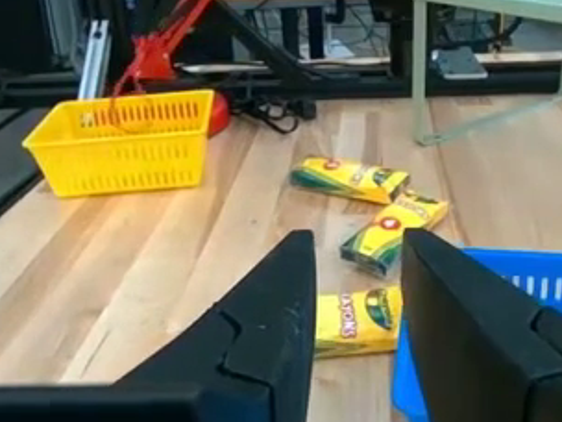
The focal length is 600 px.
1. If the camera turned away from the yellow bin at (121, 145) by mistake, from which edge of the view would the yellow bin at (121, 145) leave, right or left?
left
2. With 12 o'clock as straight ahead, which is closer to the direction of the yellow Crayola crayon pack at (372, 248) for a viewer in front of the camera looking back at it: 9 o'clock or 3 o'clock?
9 o'clock
